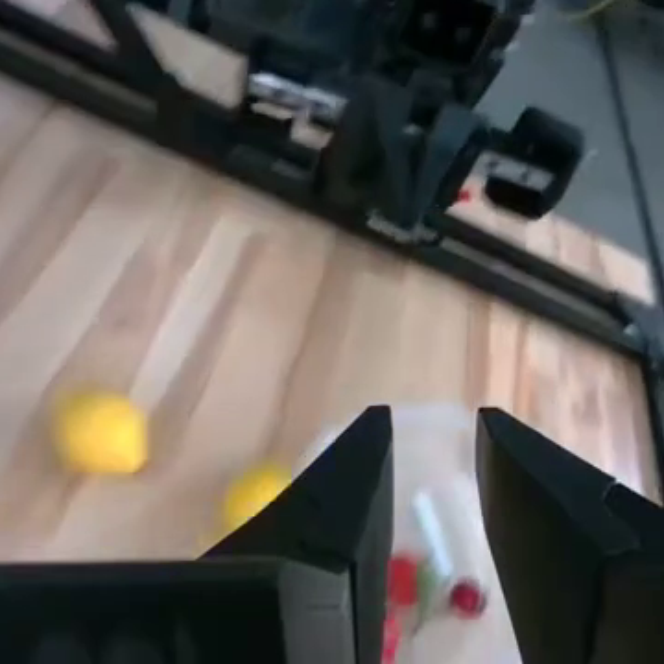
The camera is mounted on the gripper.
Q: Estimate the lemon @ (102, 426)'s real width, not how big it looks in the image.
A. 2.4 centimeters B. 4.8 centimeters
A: B. 4.8 centimeters
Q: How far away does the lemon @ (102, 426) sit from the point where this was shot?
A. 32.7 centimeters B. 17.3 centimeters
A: A. 32.7 centimeters
